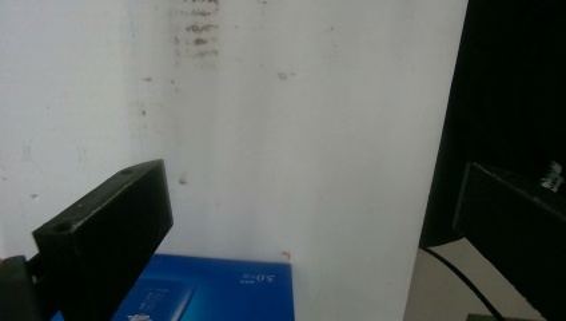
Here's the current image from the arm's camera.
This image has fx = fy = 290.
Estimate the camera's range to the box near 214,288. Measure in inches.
10.5 inches
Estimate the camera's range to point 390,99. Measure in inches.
10.9 inches
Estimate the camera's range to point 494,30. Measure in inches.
10.5 inches
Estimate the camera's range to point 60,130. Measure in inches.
11.0 inches
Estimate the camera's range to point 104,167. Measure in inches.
11.4 inches
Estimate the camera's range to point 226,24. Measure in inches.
10.2 inches
